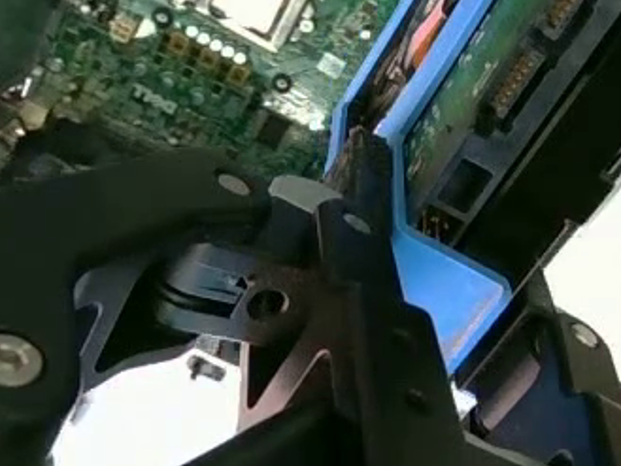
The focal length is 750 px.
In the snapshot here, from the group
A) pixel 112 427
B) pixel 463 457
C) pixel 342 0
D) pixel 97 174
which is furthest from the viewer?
pixel 112 427

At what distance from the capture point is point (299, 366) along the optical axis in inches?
3.95

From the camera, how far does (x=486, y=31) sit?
0.468 feet

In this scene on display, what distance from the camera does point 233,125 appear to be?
1.486 ft

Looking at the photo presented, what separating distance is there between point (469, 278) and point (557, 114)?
0.033 meters

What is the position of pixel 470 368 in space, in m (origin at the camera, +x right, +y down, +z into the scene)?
(0.030, 0.026, 0.138)

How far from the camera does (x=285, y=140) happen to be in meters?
0.455

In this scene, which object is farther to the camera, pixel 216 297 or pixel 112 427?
pixel 112 427

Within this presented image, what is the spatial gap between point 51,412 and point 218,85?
38.8 centimetres

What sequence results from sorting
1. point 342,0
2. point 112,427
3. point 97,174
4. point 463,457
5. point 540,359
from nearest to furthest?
point 463,457
point 97,174
point 540,359
point 342,0
point 112,427

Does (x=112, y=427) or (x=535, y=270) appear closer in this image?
(x=535, y=270)

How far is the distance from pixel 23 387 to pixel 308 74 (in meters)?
0.379

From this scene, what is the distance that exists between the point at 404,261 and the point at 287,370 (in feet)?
0.120

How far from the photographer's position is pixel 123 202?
99 millimetres

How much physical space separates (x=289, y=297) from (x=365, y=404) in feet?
0.112

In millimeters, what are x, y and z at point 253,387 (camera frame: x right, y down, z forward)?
(-8, 23, 110)

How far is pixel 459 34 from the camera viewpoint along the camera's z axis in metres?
0.149

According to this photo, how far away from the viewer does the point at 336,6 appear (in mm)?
413

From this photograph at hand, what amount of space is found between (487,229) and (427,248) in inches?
0.69

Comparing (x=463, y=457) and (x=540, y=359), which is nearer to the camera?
(x=463, y=457)

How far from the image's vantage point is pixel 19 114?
422 mm

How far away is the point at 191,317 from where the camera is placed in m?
0.108

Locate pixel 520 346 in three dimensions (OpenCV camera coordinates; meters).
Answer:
(0.037, 0.020, 0.130)
